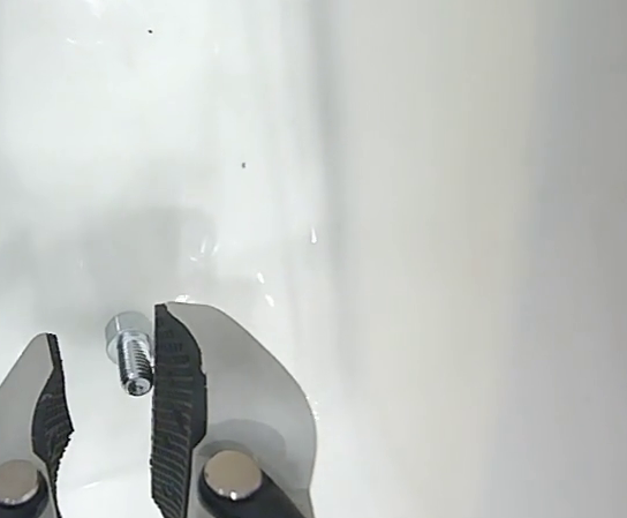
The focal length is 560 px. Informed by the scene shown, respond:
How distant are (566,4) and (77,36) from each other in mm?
97

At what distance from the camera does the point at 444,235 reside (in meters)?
0.154

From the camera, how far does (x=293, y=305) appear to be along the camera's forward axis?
14.8 cm

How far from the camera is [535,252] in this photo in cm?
16.2

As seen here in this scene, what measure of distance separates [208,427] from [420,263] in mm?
82

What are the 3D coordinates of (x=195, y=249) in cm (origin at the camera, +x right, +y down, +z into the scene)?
(-2.9, -0.2, 12.9)

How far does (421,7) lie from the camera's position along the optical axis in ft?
0.406

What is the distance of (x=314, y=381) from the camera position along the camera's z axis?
0.542ft

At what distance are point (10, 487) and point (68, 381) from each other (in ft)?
0.220

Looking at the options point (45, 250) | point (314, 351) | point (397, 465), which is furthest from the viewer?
point (397, 465)

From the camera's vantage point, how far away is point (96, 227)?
118mm

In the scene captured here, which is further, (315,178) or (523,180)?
(523,180)

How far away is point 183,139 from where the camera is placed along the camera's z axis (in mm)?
116

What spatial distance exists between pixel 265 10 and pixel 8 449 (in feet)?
0.304

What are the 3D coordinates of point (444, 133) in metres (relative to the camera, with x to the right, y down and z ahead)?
(0.027, -0.028, 0.140)

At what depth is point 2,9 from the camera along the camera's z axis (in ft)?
0.303

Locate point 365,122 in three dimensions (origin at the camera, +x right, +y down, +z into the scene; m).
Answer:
(0.009, -0.029, 0.132)

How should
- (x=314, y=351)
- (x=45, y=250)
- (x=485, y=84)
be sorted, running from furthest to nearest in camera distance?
(x=314, y=351)
(x=485, y=84)
(x=45, y=250)

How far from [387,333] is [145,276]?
73 millimetres

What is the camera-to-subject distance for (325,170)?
133 mm

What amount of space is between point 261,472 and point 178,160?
67 millimetres

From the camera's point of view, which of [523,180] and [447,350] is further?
[447,350]

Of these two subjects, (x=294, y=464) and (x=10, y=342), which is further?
(x=10, y=342)
